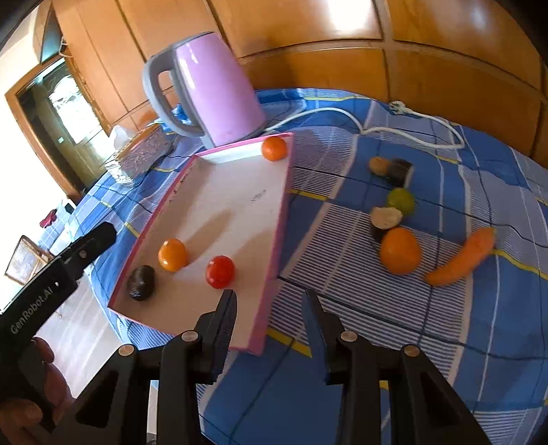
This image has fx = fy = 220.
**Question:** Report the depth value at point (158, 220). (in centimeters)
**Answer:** It's 27.9 cm away.

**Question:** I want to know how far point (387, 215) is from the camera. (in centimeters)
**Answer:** Roughly 18.2 cm from the viewpoint.

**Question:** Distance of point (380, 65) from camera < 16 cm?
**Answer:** Nope

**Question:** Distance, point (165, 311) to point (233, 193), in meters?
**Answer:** My estimate is 0.175 m.

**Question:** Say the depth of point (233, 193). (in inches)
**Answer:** 11.5 in or so.

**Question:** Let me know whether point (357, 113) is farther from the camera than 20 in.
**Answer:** Nope

